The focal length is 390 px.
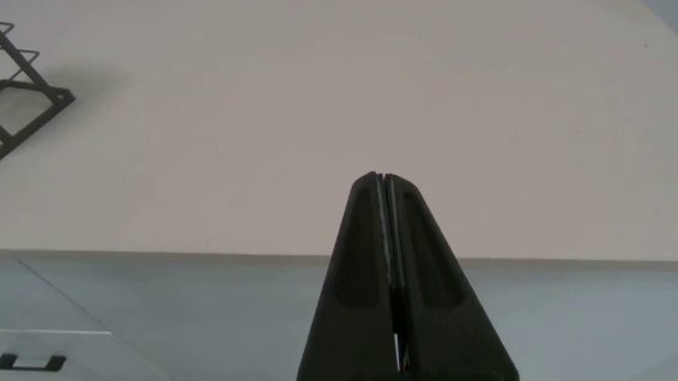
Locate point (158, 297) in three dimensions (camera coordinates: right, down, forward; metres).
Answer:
(-0.207, 0.123, 0.453)

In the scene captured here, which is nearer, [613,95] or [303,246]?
[303,246]

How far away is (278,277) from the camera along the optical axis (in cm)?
40.3

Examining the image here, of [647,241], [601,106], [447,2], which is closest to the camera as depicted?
[647,241]

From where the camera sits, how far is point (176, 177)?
1.430 feet

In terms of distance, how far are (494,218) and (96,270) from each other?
40.7 cm

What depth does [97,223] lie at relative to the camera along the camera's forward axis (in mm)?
400

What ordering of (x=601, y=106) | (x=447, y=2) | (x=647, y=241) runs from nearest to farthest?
1. (x=647, y=241)
2. (x=601, y=106)
3. (x=447, y=2)

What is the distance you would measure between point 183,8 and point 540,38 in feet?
1.99

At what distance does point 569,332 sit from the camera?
45.3 cm

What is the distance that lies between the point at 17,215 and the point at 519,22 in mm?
734

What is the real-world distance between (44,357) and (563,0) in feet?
3.48

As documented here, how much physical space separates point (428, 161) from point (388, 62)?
0.21 meters

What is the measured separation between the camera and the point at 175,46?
622 millimetres

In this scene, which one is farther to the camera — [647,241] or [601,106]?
[601,106]

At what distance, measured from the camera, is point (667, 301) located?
38.6 centimetres

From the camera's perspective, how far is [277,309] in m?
0.47

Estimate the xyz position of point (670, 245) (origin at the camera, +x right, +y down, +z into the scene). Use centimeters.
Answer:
(30.6, 5.0, 34.7)

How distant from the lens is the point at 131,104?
0.52 m

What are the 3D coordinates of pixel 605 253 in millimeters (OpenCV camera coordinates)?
(243, 57, 346)

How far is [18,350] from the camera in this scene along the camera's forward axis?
2.013ft

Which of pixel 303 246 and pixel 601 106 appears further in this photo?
pixel 601 106

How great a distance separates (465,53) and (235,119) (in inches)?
13.72
